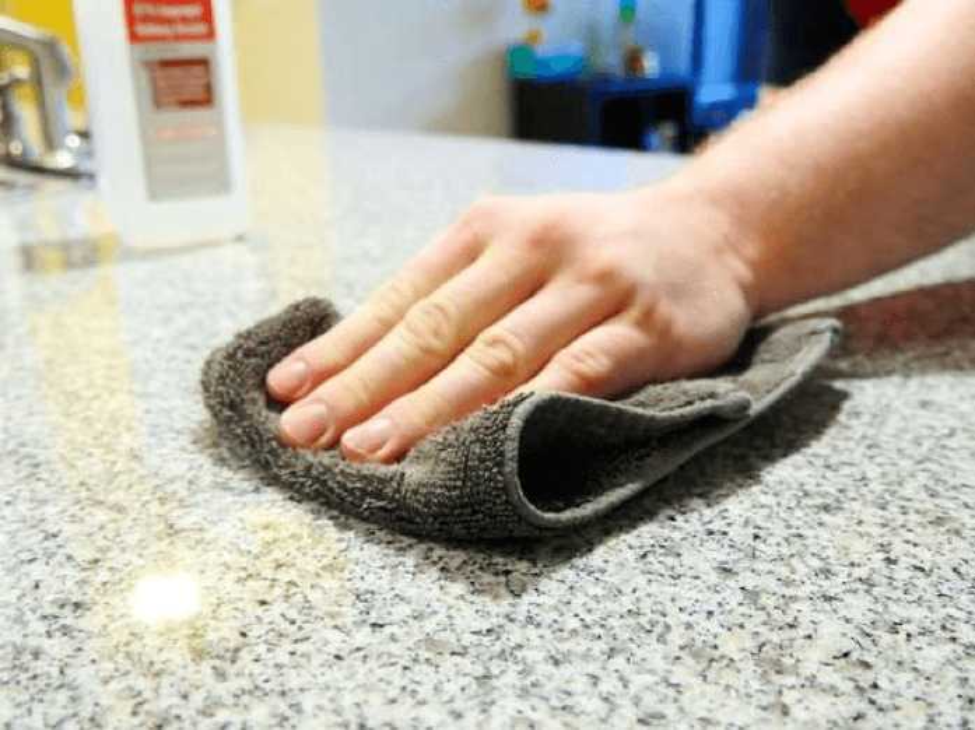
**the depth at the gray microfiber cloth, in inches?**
18.1

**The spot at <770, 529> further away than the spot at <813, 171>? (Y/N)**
N

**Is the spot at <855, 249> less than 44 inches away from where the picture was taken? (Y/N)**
Y

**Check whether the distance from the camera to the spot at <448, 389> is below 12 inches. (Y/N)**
N

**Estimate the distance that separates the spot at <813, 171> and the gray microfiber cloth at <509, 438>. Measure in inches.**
9.6

